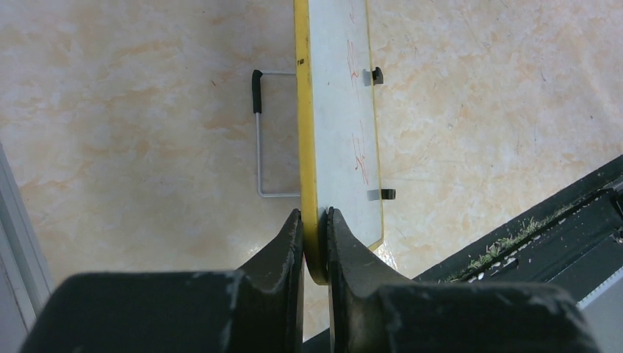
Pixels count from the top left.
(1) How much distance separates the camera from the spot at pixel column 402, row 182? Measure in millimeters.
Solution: 428 millimetres.
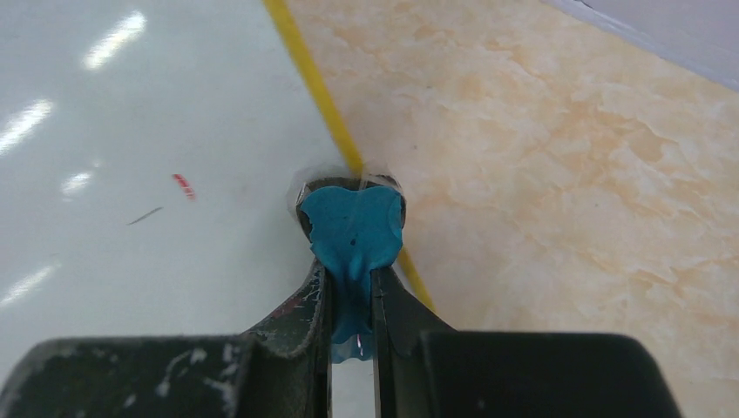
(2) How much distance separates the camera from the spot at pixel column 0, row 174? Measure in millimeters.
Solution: 323 millimetres.
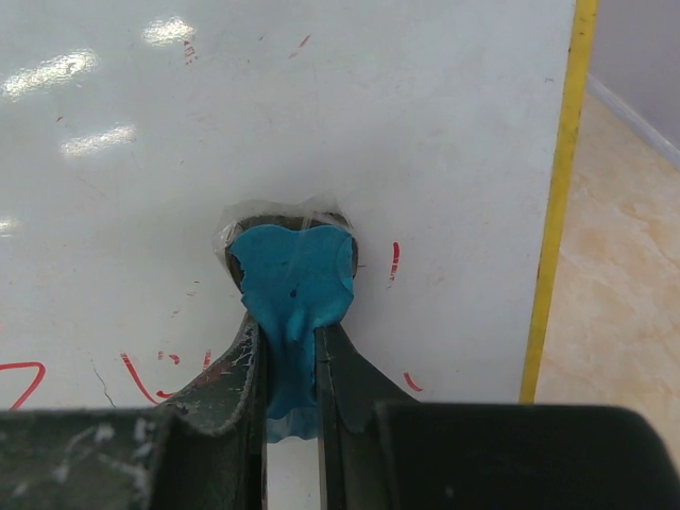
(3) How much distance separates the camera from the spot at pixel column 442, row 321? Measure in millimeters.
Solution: 148 millimetres.
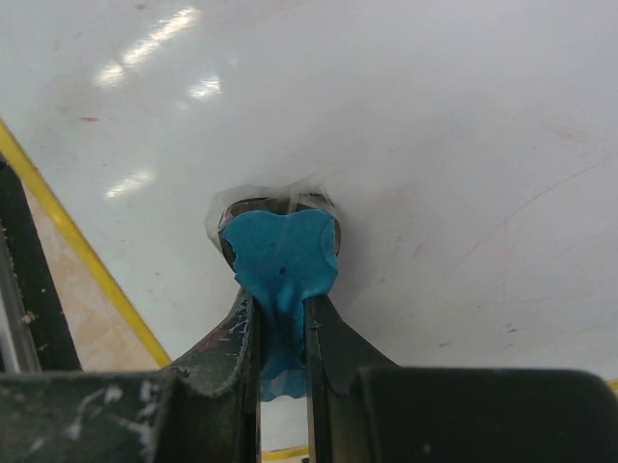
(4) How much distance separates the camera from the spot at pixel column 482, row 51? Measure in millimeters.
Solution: 118 millimetres.
